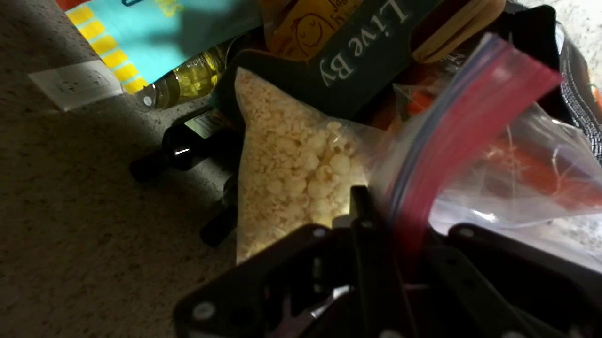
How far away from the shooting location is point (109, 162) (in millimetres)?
474

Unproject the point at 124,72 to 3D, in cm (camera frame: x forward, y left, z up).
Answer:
(33.2, 17.2, 9.4)

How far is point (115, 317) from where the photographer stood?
37.7 cm

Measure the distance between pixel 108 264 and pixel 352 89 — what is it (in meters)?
0.344

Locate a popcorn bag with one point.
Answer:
(292, 174)

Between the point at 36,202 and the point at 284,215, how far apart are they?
324mm

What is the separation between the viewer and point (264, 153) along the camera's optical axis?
0.800 feet

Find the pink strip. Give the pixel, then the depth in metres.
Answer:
[456, 136], 0.122 metres

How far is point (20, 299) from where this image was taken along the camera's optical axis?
1.114 feet

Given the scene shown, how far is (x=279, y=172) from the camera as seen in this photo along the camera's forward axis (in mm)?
243

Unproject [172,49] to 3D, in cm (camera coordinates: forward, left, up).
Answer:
(34.9, 13.3, 12.2)

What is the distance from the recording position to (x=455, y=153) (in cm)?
12.3

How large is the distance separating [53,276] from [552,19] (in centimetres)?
49.7

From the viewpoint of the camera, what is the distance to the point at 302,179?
24.3 centimetres

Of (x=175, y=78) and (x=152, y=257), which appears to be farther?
(x=175, y=78)

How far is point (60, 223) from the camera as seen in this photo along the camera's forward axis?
0.396m

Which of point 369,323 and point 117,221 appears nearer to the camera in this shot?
point 369,323

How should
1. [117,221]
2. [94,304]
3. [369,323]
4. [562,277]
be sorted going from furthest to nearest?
[117,221], [94,304], [562,277], [369,323]

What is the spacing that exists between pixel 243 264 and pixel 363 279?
3.7cm
